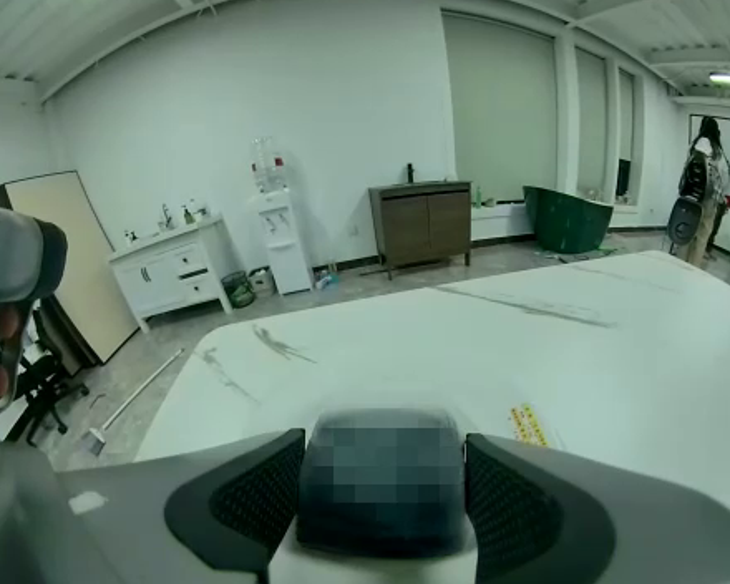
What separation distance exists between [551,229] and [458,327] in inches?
109.38

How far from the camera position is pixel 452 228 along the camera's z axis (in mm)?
1986

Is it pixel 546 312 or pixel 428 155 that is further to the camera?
pixel 428 155

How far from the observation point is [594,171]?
248.9 cm

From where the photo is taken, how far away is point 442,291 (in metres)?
0.251

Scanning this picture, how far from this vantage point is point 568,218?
78.01 inches

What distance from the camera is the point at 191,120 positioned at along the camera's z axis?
69.93 inches

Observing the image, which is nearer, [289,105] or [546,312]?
[546,312]

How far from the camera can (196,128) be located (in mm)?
1813

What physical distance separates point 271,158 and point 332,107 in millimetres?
684

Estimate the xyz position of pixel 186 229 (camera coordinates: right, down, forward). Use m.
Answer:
(-1.384, -0.500, 1.751)

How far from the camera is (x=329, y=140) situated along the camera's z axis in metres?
2.023

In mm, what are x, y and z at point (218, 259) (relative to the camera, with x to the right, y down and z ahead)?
(-1269, -294, 2045)

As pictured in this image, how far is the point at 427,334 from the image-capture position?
20.1 cm

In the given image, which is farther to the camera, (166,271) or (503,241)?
(503,241)

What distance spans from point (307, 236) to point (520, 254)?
6.887 ft

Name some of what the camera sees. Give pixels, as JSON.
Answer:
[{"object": "small yellow label", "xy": [526, 425]}, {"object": "tabletop", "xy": [656, 379]}]

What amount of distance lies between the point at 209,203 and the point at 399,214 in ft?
5.555
